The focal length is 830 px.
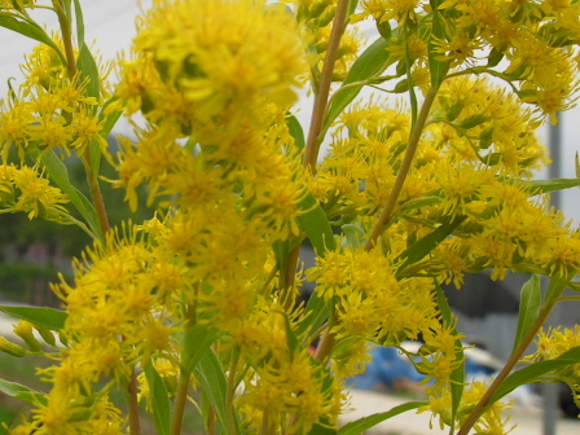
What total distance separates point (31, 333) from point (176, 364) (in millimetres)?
205

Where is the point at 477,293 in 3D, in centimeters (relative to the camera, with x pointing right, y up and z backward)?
(637, -260, -2853)

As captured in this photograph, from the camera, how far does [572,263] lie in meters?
0.99

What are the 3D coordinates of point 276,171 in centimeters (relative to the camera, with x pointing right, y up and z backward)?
(-1, 4, -78)

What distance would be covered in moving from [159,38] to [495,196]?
46 cm

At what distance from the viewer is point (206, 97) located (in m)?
0.70

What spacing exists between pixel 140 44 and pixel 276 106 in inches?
6.9

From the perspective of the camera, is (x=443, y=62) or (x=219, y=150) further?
(x=443, y=62)

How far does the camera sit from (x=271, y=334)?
2.76 feet

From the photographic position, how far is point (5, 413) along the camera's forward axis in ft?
43.3

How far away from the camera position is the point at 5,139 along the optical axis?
1.04 metres

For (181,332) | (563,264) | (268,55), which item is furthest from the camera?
(563,264)

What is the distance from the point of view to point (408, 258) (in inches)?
40.1

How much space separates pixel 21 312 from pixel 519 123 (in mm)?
666

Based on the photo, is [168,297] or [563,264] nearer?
[168,297]

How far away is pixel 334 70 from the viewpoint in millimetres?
1201

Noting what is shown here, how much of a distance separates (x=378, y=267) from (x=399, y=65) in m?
0.26

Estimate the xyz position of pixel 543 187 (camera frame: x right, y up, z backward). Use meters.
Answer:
(0.32, 0.04, -1.07)

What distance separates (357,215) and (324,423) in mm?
287

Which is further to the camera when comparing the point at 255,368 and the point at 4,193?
the point at 4,193

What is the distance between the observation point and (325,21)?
1.22 meters

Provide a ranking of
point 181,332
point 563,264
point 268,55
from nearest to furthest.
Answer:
1. point 268,55
2. point 181,332
3. point 563,264

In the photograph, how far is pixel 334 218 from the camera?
3.53ft
